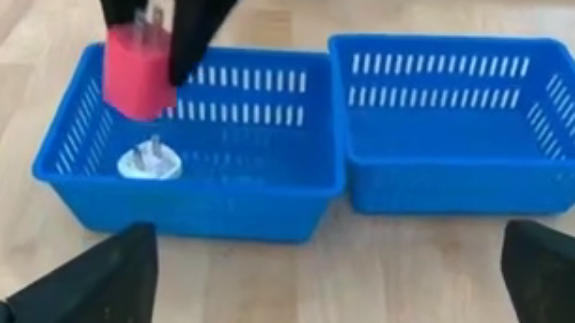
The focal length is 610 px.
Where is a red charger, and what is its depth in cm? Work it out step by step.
Location: (139, 91)
Edge pixels: (132, 23), (142, 121)
Apparent span = √((142 − 132)² + (121 − 23)²) = 99 px
Real span ≈ 4.9 cm
Depth = focal length × real span ÷ apparent span = 610 × 4.9 ÷ 99 = 30.2 cm
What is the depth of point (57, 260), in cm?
32.3
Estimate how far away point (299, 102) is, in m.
0.384
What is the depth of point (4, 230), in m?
0.334
